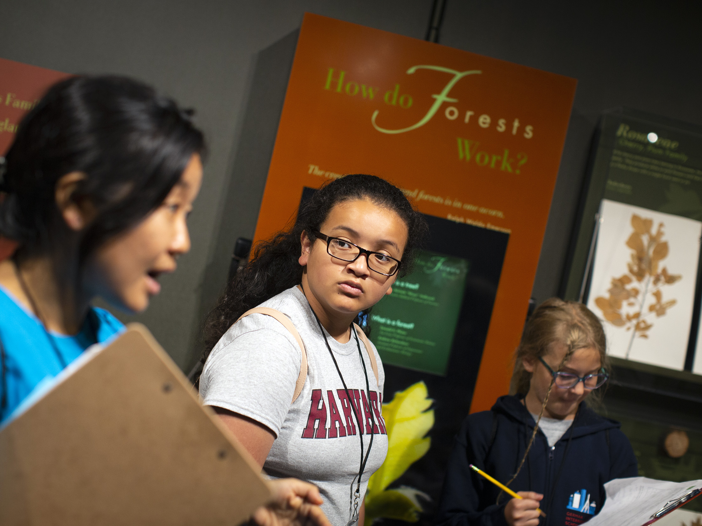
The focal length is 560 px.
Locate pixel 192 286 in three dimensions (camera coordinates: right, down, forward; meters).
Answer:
(-0.81, 0.12, 2.81)

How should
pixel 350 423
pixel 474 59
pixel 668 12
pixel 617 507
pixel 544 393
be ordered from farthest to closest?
1. pixel 668 12
2. pixel 474 59
3. pixel 544 393
4. pixel 617 507
5. pixel 350 423

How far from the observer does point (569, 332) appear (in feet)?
7.07

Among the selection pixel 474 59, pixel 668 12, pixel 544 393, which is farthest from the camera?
pixel 668 12

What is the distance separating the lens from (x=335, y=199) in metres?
1.62

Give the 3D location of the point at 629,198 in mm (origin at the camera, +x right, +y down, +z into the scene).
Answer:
(1499, -346, 3042)

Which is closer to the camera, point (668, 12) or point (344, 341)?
point (344, 341)

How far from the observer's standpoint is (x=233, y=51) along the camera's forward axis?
9.30 feet

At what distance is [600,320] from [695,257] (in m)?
0.68

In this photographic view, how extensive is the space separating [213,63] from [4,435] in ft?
8.21

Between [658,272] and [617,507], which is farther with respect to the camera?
[658,272]

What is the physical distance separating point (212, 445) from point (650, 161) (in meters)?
3.06

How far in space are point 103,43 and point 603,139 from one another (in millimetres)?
2667

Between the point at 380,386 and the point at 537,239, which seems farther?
the point at 537,239

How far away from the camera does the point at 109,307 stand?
2.77m

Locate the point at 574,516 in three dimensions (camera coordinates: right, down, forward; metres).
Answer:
(0.80, 0.91, 2.01)

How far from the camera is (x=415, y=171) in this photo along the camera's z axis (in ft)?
9.06

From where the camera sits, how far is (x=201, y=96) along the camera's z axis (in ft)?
9.19

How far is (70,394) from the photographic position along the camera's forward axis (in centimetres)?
66

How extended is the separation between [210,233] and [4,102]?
3.63ft

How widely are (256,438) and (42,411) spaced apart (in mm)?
545

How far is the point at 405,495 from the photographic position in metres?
2.72

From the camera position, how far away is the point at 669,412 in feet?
10.3
